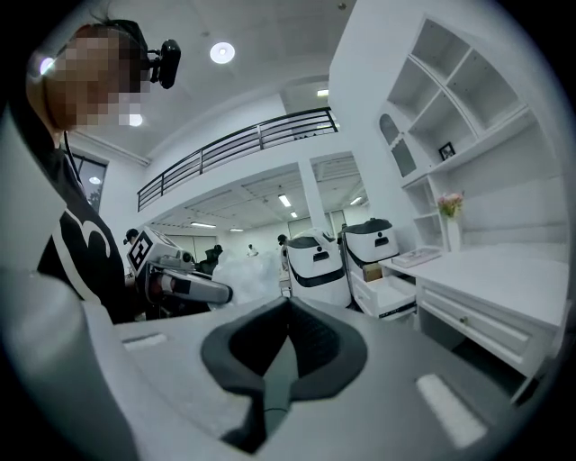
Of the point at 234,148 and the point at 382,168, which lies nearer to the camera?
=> point at 382,168
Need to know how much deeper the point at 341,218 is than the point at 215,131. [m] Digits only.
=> 3.36
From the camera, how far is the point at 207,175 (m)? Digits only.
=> 2.59
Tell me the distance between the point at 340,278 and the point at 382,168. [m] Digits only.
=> 1.43
